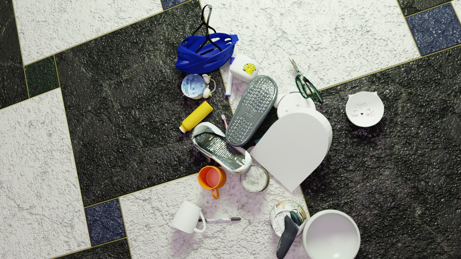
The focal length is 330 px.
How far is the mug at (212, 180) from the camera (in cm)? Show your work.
Opposite edges: (224, 170), (213, 196)
Real size across the line of sight: about 9.6 cm
Size in pixels = sqrt((224 - 213)^2 + (196 - 170)^2) = 28 px
Distance from the camera = focal length * real size / size in pixels = 330 * 9.6 / 28 = 113.1 cm
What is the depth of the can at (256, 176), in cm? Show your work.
Opposite edges: (240, 178), (269, 178)
Real size across the line of sight: about 9.9 cm
Size in pixels = 269 - 240 = 29 px
Distance from the camera = focal length * real size / size in pixels = 330 * 9.9 / 29 = 112.7 cm
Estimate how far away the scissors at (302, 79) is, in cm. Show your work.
Opposite edges: (289, 60), (323, 101)
Real size across the line of sight: about 18.2 cm
Size in pixels = sqrt((323 - 289)^2 + (101 - 60)^2) = 53 px
Distance from the camera = focal length * real size / size in pixels = 330 * 18.2 / 53 = 113.3 cm
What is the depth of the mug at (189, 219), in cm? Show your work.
Opposite edges: (176, 212), (206, 227)
Real size across the line of sight: about 11.3 cm
Size in pixels = sqrt((206 - 176)^2 + (227 - 212)^2) = 34 px
Distance from the camera = focal length * real size / size in pixels = 330 * 11.3 / 34 = 109.7 cm
